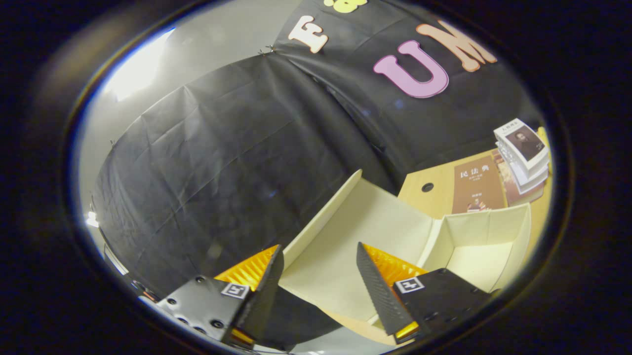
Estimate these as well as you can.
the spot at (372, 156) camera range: 82 cm
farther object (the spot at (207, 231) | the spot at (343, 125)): The spot at (343, 125)
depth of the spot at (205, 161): 58 cm
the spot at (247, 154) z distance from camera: 65 cm
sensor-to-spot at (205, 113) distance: 59 cm
